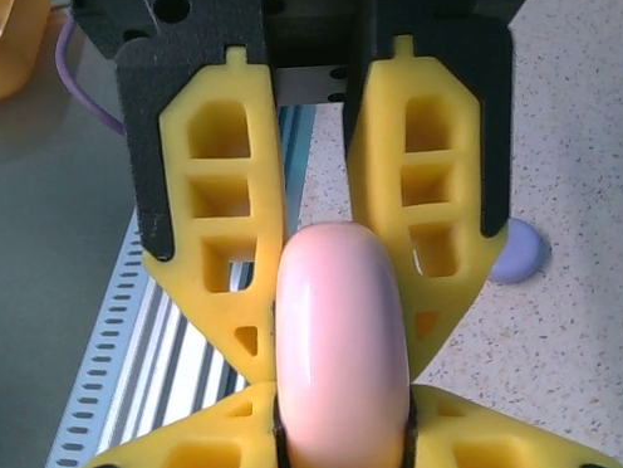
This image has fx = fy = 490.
What's the distance from my viewpoint to pixel (86, 418)? around 389 mm
Looking at this photo, is pixel (194, 4) or the lilac case near (516, 253) farther from where the picture was taken? the lilac case near (516, 253)
I want to know how far the lilac case near (516, 253) is from pixel (261, 330). around 287 mm
As seen in the photo, which lies farther from the camera: pixel (438, 331) or pixel (506, 442)? pixel (438, 331)
What's the distance to pixel (261, 330) from the camera position? around 90 mm
Say which is nearer to the lens: pixel (614, 232) or pixel (376, 287). pixel (376, 287)
